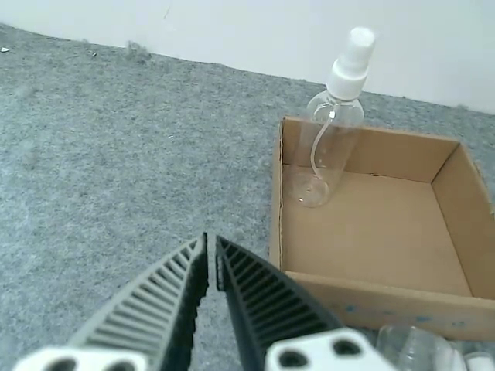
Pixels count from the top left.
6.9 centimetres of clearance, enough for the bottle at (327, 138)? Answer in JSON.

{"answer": true}

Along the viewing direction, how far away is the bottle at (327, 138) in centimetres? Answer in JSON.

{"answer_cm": 26.0}

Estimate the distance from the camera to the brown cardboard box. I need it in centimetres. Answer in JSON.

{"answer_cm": 28.7}

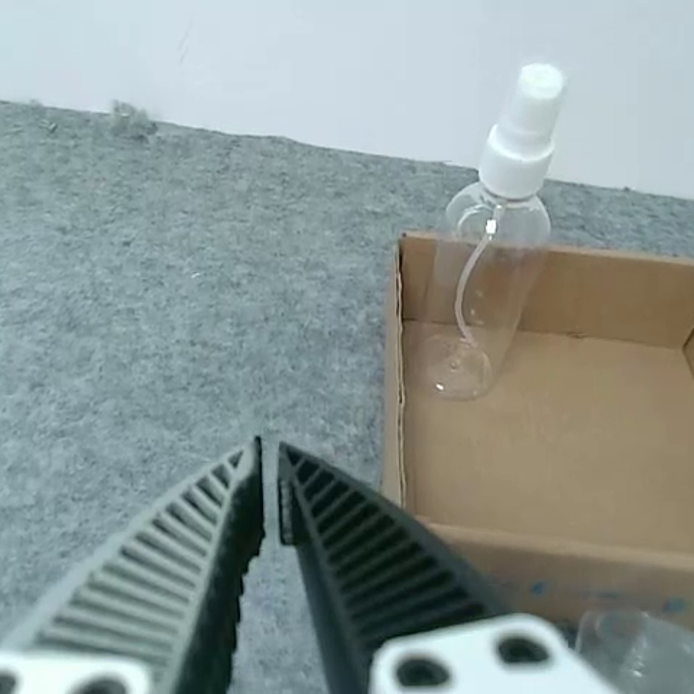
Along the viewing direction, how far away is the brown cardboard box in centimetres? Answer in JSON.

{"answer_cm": 28.6}

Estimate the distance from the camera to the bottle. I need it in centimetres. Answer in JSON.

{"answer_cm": 24.2}

